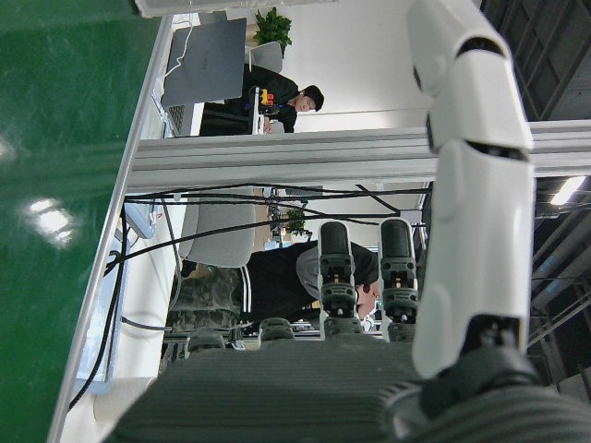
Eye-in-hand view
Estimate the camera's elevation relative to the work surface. 130 mm
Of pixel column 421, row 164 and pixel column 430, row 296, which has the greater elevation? Pixel column 421, row 164
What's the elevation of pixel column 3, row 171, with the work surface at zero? 0 mm
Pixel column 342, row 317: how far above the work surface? 151 mm
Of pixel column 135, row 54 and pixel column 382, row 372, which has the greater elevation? Pixel column 382, row 372
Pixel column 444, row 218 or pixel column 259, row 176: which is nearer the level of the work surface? Pixel column 259, row 176
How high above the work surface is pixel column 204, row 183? 23 mm
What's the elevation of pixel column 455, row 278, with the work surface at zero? 156 mm
